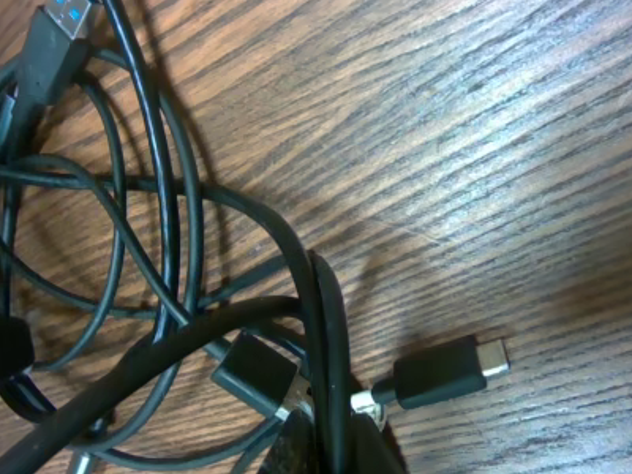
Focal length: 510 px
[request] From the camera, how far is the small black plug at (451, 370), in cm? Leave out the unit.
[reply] 12.2
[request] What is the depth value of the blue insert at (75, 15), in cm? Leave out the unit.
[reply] 14.4
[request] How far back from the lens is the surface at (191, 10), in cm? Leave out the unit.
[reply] 14.3
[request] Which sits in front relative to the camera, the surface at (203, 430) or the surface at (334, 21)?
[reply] surface at (334, 21)
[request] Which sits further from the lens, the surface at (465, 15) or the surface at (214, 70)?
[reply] surface at (214, 70)
